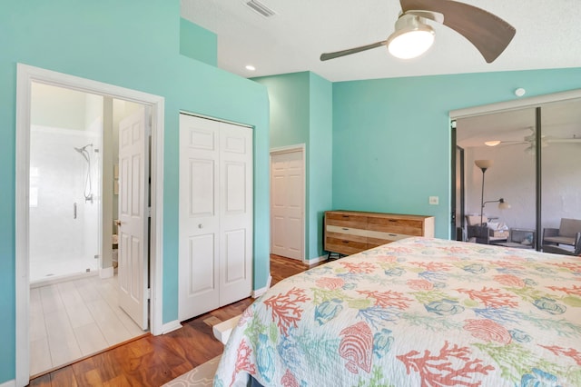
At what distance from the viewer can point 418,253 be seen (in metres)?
1.87

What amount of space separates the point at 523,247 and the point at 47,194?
6146 mm

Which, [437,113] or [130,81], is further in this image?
[437,113]

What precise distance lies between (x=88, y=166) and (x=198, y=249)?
266cm

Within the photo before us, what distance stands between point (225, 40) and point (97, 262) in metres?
3.54

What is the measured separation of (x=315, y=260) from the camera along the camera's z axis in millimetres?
4367

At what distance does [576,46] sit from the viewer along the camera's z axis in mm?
2355

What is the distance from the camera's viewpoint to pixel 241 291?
114 inches

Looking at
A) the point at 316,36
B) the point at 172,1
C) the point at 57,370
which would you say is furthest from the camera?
the point at 316,36

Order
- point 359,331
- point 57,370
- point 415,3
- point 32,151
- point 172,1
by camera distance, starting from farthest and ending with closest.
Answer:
point 32,151 > point 172,1 > point 57,370 > point 415,3 > point 359,331

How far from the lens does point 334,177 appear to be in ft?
15.2

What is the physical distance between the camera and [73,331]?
7.51ft

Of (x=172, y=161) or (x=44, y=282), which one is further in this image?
(x=44, y=282)

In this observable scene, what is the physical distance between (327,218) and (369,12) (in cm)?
278

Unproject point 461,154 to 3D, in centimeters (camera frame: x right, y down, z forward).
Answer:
(230, -52, 354)

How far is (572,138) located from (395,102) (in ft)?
6.58

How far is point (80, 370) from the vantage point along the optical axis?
5.98ft

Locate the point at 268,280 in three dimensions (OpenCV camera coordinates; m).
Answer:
(-0.27, 1.06, 3.20)

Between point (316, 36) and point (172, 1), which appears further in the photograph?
point (316, 36)

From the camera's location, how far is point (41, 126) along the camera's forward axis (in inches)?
139

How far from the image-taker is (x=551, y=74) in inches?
113

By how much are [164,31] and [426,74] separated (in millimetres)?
3296

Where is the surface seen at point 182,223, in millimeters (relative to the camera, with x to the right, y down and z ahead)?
(-981, 269, 2396)
